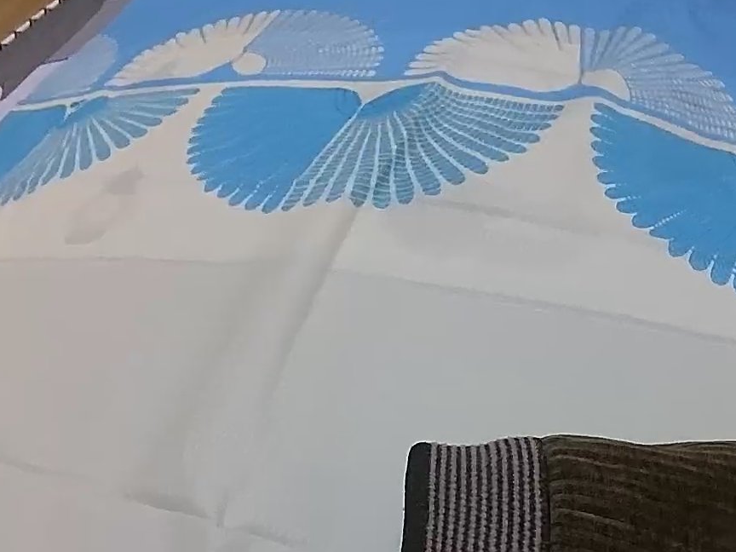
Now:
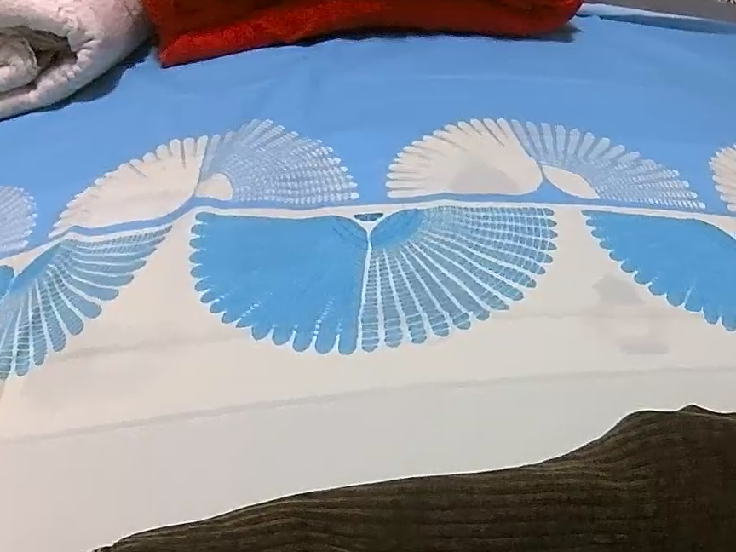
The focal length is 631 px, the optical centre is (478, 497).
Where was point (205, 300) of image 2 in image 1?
[611, 195]
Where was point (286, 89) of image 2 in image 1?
[658, 6]
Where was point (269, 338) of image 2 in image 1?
[686, 259]
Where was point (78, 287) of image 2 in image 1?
[452, 136]
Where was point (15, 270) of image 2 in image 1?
[362, 97]
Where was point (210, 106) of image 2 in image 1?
out of view
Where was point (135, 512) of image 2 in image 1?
[537, 400]
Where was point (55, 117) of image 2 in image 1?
out of view
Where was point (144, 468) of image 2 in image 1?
[550, 354]
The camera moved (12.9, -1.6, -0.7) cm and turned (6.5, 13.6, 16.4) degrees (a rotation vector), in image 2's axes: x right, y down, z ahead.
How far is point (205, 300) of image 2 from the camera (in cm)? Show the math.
Match in image 1: (611, 195)
Lens distortion: too large to triangulate
Estimated depth ≈ 37.5 cm
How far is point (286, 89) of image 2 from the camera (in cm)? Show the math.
Match in image 1: (658, 6)
Lens distortion: too large to triangulate
Estimated depth ≈ 55.4 cm
